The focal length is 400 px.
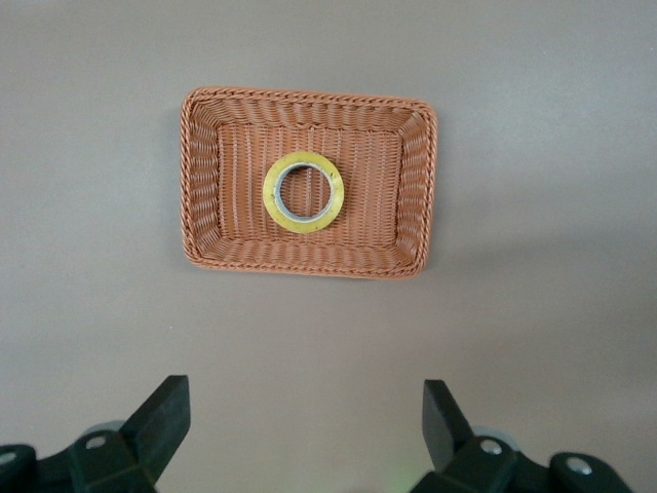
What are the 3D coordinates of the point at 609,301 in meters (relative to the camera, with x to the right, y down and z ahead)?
(0.451, 0.082, 0.641)

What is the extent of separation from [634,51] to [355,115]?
0.42m

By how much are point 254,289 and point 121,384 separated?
277 mm

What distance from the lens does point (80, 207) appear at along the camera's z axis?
60.6 cm

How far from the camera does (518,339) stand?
64.9 centimetres

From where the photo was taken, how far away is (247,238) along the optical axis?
2.008 feet

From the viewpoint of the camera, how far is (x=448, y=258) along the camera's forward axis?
2.054 feet

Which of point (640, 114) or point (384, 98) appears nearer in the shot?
point (384, 98)

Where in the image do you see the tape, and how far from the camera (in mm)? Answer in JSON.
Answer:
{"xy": [303, 193], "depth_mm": 602}

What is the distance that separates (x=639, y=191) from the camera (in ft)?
2.01

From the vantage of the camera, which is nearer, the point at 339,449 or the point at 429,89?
the point at 429,89

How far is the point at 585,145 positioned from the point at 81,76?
759 mm

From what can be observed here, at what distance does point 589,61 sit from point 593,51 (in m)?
0.01

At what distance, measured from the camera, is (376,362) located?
0.65 meters

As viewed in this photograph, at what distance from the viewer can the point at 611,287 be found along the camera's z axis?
0.64 m

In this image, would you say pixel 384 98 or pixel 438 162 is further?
pixel 438 162

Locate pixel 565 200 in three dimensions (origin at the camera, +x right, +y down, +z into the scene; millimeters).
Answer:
(363, -78, 614)

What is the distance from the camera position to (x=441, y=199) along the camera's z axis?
61.1 centimetres
